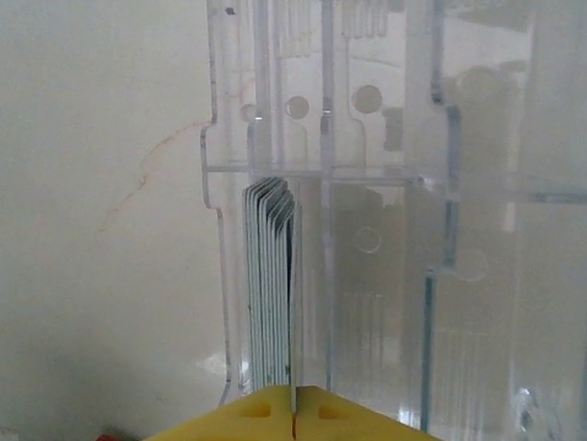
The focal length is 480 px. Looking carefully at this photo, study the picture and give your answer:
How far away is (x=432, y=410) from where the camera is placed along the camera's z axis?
179 mm

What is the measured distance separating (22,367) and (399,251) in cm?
19.4

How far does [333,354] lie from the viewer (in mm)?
186

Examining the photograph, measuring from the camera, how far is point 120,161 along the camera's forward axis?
19.8 cm

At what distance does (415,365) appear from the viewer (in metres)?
0.178

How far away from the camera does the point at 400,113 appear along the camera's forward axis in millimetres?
167

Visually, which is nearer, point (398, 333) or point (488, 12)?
point (488, 12)

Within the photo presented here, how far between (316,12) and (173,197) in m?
0.088

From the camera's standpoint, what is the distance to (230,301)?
19.6cm

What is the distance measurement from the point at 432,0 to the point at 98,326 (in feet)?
0.618

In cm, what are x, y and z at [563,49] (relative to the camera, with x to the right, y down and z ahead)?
(8.3, -5.3, 15.0)

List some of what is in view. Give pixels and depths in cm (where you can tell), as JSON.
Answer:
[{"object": "tabletop", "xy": [47, 188], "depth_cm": 21.1}, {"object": "credit cards", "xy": [268, 292], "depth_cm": 9.6}, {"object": "clear case", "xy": [415, 127]}]

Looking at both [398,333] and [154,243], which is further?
[154,243]

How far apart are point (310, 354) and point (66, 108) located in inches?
5.59

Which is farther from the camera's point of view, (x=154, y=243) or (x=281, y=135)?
(x=154, y=243)

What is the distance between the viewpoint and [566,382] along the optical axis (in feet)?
0.547

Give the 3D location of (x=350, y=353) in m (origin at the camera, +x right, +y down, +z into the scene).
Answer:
(0.022, 0.051, 0.184)

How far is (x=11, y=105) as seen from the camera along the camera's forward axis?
0.684ft
